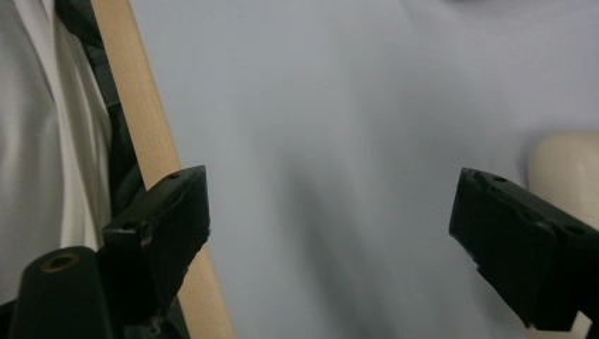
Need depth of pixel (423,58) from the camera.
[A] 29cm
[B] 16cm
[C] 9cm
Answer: B
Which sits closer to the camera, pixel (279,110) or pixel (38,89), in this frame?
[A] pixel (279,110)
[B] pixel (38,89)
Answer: A
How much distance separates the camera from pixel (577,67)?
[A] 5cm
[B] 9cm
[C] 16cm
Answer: C
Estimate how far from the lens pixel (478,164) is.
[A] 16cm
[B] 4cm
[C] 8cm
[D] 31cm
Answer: A
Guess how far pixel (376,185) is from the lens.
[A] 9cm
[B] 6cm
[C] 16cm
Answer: C
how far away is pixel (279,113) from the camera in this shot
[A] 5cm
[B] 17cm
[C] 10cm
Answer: B
